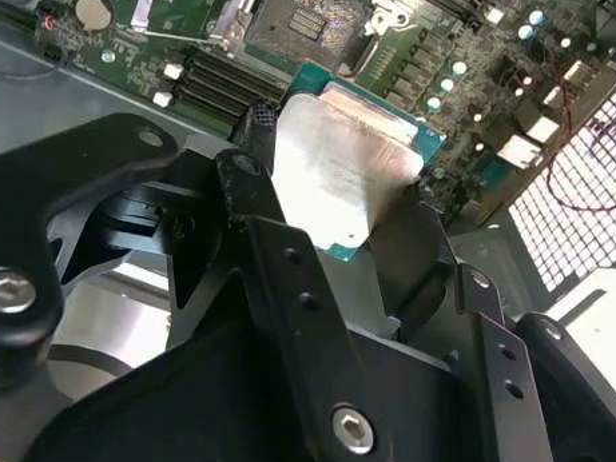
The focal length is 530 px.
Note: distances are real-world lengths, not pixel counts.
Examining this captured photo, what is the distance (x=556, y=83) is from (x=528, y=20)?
41 millimetres

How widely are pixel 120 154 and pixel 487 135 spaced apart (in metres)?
0.29

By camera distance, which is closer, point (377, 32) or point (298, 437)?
point (298, 437)

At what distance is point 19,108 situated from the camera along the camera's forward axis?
0.888ft

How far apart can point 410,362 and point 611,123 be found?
0.845 feet

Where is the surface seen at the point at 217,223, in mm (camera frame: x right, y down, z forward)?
(-17, -1, 101)

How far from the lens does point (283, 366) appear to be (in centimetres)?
6.9

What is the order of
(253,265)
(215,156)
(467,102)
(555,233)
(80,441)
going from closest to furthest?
(80,441), (253,265), (215,156), (555,233), (467,102)

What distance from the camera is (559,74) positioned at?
31.0 cm

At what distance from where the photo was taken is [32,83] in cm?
29.3

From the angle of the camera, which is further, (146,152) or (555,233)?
(555,233)

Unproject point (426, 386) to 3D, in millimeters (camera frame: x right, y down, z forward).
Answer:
(19, 24, 85)

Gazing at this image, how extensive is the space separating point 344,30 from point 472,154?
12.3 centimetres

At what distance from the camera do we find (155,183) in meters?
0.10

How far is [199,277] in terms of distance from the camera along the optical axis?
0.10m

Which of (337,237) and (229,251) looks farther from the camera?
(337,237)

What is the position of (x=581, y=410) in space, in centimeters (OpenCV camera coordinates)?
(5.1, 3.3, 10.1)

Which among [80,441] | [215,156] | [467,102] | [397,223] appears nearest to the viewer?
[80,441]

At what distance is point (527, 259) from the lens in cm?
30.7

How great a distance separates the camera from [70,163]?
0.09 metres

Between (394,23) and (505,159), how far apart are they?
11.7cm

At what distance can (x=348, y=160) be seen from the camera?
0.470 ft
